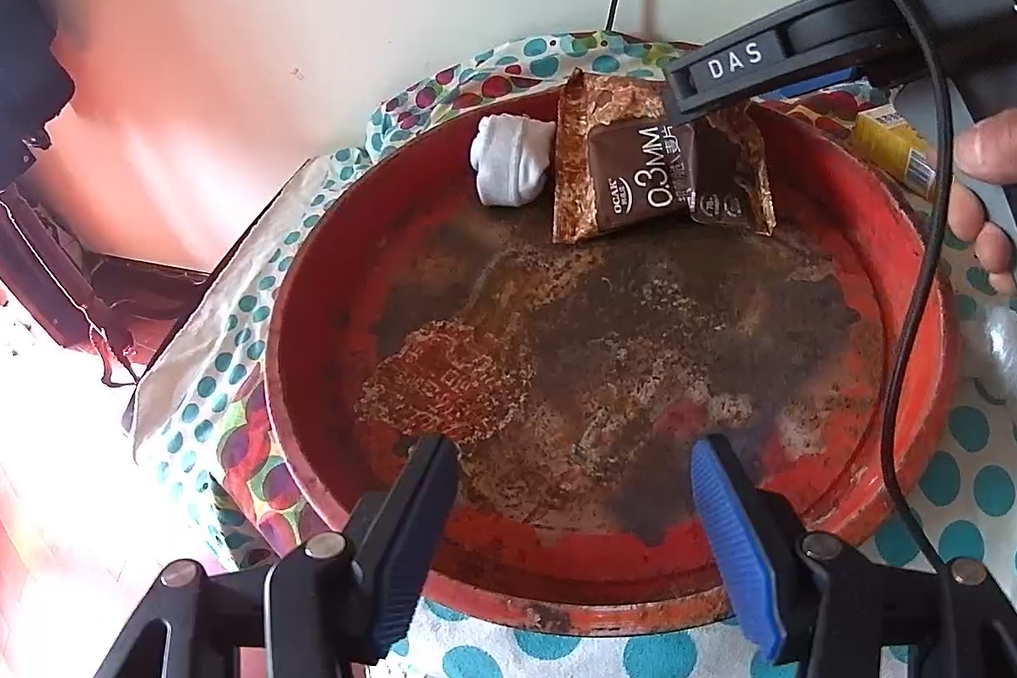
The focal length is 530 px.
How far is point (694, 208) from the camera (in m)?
0.264
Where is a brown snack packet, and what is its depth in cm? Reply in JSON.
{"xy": [626, 168], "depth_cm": 27.7}
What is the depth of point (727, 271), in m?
0.264
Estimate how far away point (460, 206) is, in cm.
32.6
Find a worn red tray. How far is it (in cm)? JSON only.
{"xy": [588, 361], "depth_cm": 23.9}
